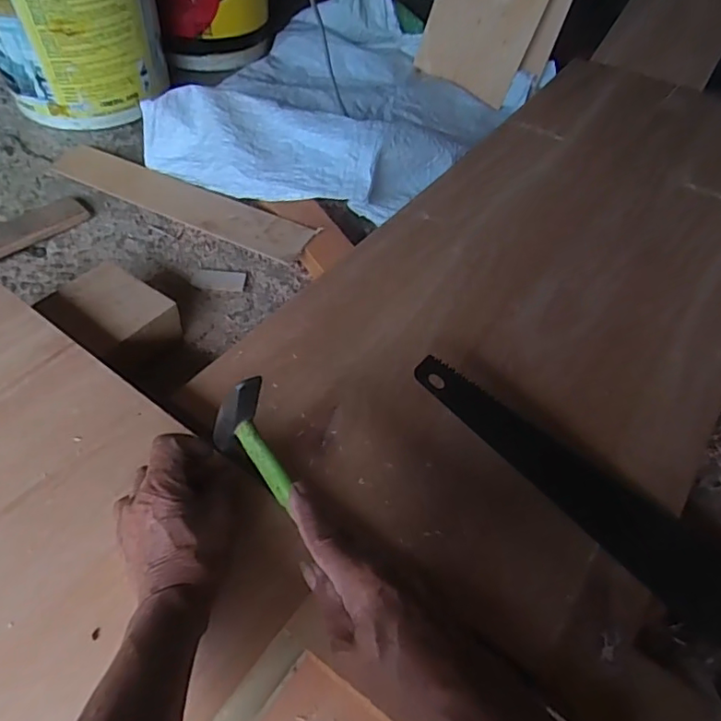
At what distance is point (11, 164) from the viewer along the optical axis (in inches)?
34.21

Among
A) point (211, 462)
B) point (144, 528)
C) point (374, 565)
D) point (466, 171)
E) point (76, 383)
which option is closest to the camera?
point (374, 565)

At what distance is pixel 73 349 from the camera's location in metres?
0.557

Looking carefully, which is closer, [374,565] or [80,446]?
[374,565]

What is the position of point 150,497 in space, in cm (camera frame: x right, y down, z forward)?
(-14.9, 9.7, 39.6)

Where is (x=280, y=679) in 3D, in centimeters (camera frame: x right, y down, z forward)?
(-5.8, 23.1, 40.3)

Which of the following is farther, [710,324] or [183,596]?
[710,324]

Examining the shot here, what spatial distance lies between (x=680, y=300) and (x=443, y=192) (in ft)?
1.177

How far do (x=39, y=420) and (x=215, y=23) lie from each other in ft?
2.884

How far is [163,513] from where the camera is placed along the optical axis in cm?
39.3

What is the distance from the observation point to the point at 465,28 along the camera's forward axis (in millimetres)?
1097

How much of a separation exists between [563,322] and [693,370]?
0.509ft

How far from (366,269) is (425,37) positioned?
0.710 meters

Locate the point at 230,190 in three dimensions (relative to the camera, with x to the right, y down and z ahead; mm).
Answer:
(-193, -252, 824)

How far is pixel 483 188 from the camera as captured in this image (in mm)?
854

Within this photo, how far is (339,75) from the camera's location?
3.695 feet

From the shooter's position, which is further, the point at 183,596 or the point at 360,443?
the point at 360,443

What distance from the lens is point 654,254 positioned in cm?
76.1

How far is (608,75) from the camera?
41.99 inches

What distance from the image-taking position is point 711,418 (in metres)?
0.630

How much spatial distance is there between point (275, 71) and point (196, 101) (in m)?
0.336

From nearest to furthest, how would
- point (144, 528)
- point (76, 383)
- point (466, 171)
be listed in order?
point (144, 528), point (76, 383), point (466, 171)

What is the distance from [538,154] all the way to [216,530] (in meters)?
0.787
